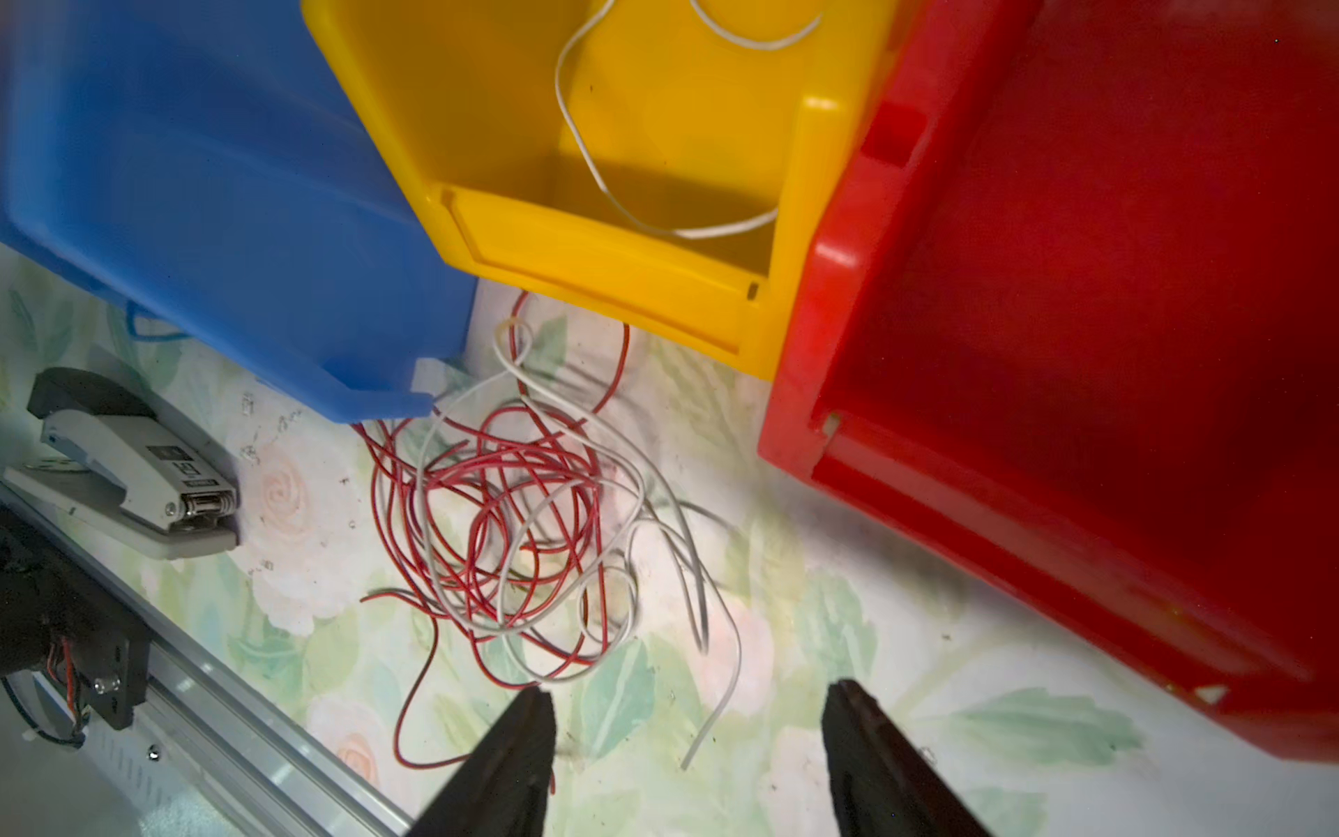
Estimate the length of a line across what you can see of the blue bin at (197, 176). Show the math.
Actual size: about 6.5 cm
Edge pixels: (156, 313), (312, 42)
Apparent size = sqrt((312 - 156)^2 + (313 - 42)^2) = 313 px
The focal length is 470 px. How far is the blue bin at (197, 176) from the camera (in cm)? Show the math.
Distance from the camera = focal length * actual size / apparent size = 470 * 6.5 / 313 = 9.8 cm
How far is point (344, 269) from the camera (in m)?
0.13
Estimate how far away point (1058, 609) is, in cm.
10.1
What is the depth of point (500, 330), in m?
0.18
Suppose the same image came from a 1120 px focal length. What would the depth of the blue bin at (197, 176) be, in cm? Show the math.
Distance from the camera = focal length * actual size / apparent size = 1120 * 6.5 / 313 = 23.3 cm
